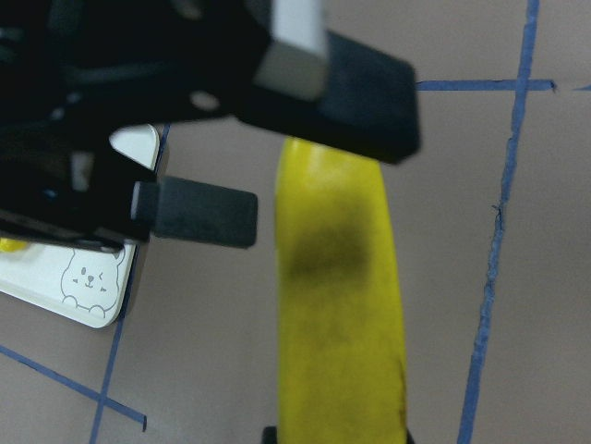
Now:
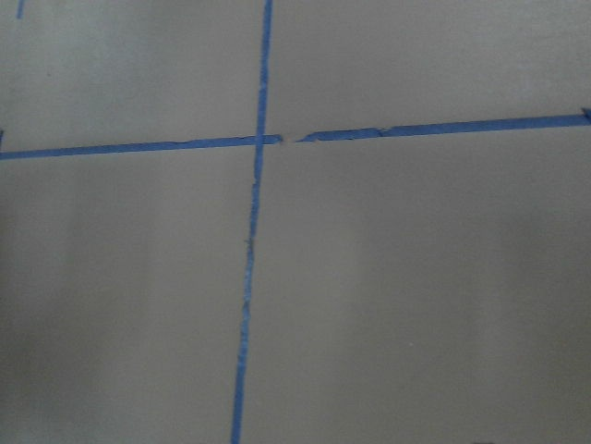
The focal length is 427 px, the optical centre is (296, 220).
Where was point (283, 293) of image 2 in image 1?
[544, 274]
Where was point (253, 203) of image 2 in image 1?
[507, 161]
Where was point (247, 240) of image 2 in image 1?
[495, 205]
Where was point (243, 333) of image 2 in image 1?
[481, 315]
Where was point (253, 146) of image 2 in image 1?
[512, 92]
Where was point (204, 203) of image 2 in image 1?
[436, 156]
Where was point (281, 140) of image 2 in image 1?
[554, 86]
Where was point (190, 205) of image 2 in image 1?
[417, 157]
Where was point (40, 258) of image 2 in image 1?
hidden
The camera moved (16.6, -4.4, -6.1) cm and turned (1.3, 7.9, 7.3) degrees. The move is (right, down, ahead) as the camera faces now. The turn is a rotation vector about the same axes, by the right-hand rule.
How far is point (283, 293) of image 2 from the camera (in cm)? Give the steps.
In image 1: (544, 274)
Lens distortion: small
Corrected for the turn = (544, 274) rotated by (-1.3, -7.9, -7.3) degrees = (476, 254)
Disparity in x = 476 − 283 = 193 px
Pixels from centre = 476 − 296 = 180 px
Depth = (focal length × move right − pixels from centre × move ahead) ÷ disparity = (427 × 16.6 − 180 × (-6.1)) ÷ 193 = (7088.2 − (-1098)) ÷ 193 = 8186.2 ÷ 193 = 42.4 cm
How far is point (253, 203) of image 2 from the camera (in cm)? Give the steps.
In image 1: (507, 161)
Lens distortion: small
Corrected for the turn = (507, 161) rotated by (-1.3, -7.9, -7.3) degrees = (430, 153)
Disparity in x = 430 − 253 = 177 px
Pixels from centre = 430 − 296 = 134 px
Depth = (focal length × move right − pixels from centre × move ahead) ÷ disparity = (427 × 16.6 − 134 × (-6.1)) ÷ 177 = (7088.2 − (-817.4)) ÷ 177 = 7905.6 ÷ 177 = 44.7 cm
